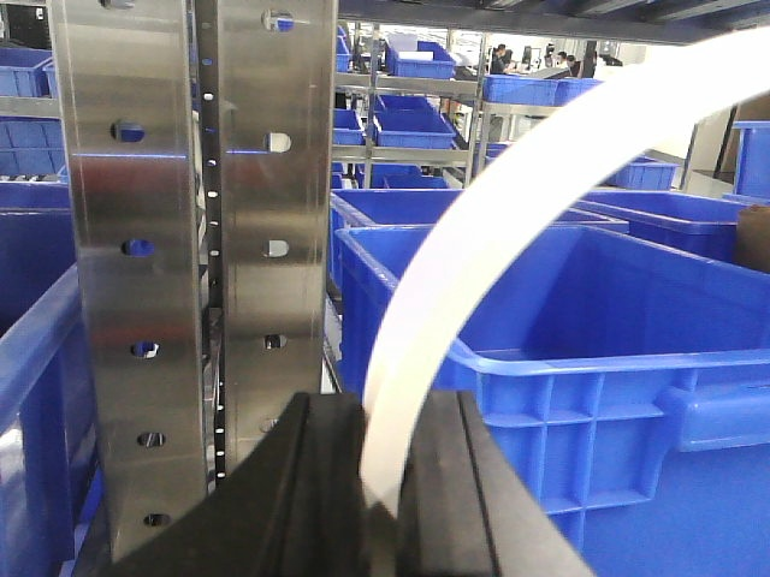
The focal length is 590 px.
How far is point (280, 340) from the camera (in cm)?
28.1
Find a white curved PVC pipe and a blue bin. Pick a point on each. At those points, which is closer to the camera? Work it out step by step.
White curved PVC pipe: pixel (651, 101), depth ≈ 8.3 cm
Blue bin: pixel (616, 327), depth ≈ 66.1 cm
Comparison: 8.3 < 66.1
Closer to the camera: white curved PVC pipe
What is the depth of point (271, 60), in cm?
23.3
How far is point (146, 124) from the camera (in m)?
0.22
